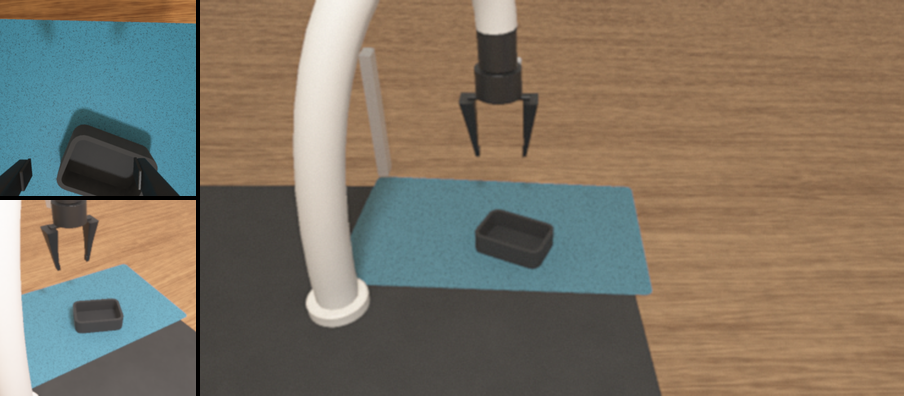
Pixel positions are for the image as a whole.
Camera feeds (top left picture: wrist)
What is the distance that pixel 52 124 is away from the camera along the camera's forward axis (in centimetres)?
27.4

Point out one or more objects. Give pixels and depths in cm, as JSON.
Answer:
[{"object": "tray", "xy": [100, 163], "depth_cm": 28.9}]

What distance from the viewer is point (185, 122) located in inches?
11.11

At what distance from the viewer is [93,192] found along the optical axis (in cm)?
26.7

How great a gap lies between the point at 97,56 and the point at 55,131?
12.7cm

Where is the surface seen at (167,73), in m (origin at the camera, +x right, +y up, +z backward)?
(0.099, 0.035, -0.263)

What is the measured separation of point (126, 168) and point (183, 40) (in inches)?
8.19

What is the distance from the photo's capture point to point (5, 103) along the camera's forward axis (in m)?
0.26

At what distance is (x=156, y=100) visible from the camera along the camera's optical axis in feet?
0.89

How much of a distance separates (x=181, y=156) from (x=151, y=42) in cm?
18.6

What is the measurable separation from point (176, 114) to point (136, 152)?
0.280 feet

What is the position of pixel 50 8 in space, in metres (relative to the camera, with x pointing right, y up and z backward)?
(-0.212, 0.403, -0.829)

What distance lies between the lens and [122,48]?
0.828ft

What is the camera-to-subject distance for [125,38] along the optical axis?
250 mm

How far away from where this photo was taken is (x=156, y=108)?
10.82 inches
